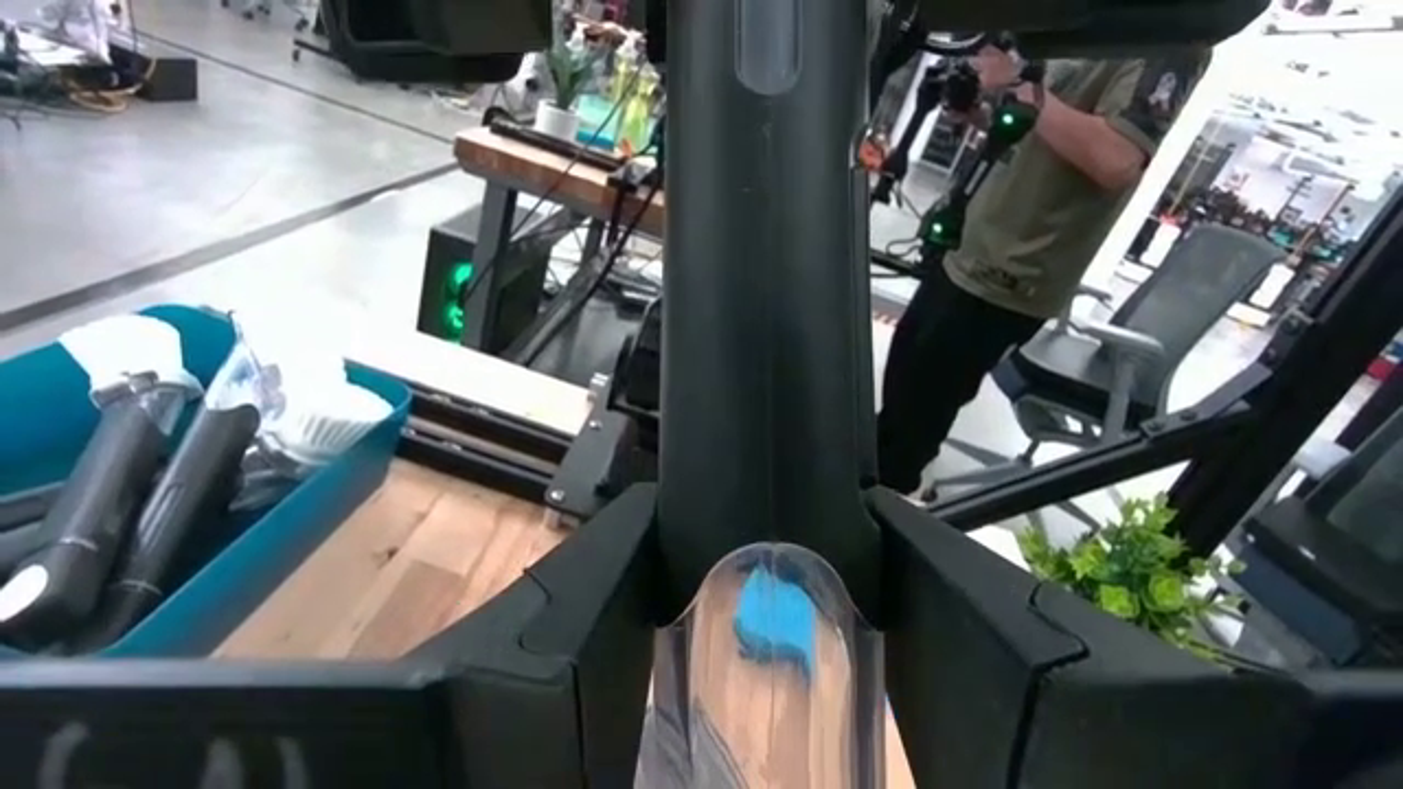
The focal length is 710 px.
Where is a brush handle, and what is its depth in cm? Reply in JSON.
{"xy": [51, 590], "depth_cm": 28.4}
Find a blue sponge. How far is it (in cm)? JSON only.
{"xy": [777, 612], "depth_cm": 8.3}
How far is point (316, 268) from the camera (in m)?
2.465
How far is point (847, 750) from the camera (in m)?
0.085
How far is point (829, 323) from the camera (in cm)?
8.3
